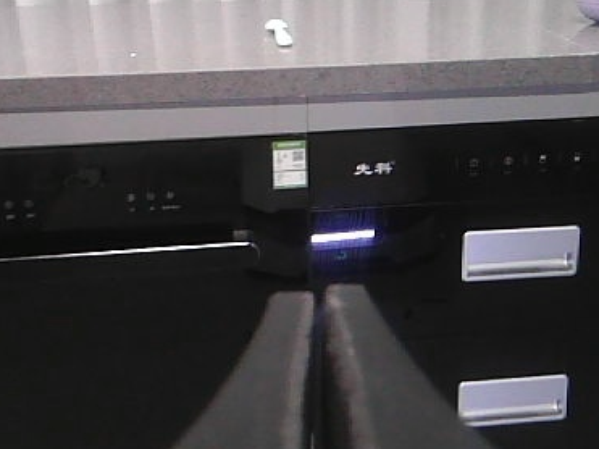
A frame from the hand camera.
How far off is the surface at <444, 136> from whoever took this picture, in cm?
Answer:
102.4
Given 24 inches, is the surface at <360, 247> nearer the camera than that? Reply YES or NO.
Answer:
NO
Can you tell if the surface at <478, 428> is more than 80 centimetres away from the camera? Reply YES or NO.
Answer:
YES
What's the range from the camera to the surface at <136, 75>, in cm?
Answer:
95.3
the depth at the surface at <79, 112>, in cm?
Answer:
96.9
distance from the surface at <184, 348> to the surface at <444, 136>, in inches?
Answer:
17.6
